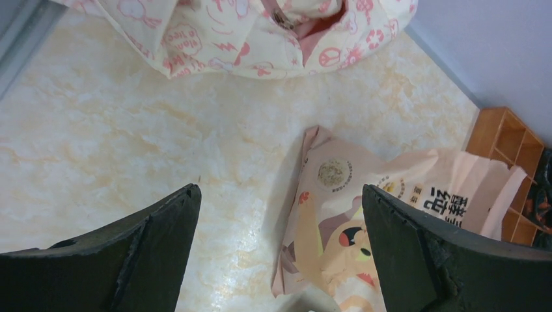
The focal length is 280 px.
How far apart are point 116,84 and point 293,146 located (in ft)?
0.789

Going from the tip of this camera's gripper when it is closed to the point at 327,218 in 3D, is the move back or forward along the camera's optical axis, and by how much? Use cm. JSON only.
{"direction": "forward", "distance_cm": 18.9}

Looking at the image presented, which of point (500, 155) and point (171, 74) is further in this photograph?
point (500, 155)

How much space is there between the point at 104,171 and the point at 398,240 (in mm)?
328

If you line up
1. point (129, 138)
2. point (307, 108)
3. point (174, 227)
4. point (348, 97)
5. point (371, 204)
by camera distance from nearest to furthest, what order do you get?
point (174, 227)
point (371, 204)
point (129, 138)
point (307, 108)
point (348, 97)

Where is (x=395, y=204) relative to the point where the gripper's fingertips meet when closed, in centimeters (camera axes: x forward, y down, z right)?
(-3.6, 0.0, 4.6)

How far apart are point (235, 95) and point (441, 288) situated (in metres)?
0.339

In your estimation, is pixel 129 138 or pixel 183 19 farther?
pixel 129 138

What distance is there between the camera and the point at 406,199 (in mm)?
318

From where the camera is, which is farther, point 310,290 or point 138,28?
point 310,290

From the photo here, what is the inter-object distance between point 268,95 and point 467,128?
1.474ft

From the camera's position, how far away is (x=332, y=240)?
0.330 m

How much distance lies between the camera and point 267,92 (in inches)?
15.60

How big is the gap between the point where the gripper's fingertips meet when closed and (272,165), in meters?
0.258

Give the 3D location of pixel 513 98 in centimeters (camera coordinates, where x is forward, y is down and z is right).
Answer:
(55.8, -11.6, 46.8)

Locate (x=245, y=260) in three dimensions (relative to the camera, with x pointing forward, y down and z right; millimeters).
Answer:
(400, 150, -50)

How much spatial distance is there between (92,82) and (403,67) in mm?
475

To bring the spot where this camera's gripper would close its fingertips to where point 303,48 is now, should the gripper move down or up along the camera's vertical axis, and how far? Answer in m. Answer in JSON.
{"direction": "up", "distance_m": 0.146}

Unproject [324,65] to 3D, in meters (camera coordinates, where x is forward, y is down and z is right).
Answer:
(0.386, -0.125, 0.060)

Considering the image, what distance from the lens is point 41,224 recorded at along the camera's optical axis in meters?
0.300

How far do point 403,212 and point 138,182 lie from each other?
0.317 metres

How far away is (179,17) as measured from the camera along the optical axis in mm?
294

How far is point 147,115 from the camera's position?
33.5 centimetres

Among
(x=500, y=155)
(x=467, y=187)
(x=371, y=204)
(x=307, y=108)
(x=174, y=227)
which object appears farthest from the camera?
(x=500, y=155)

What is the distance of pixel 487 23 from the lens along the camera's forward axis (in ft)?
1.431

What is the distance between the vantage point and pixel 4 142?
282 mm

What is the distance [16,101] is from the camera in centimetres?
28.4
